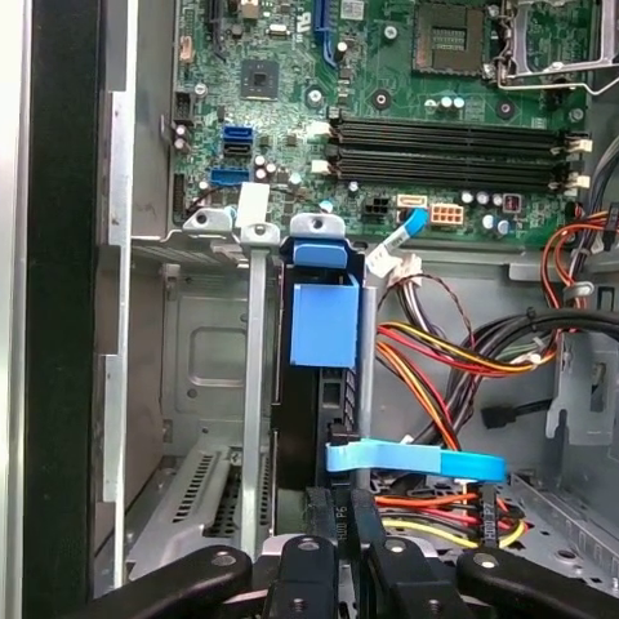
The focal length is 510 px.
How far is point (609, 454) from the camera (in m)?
0.272
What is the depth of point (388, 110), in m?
0.297
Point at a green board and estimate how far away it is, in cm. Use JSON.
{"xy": [378, 63], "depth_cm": 29.6}
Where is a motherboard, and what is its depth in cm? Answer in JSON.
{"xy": [364, 106], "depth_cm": 29.7}
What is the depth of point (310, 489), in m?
0.163
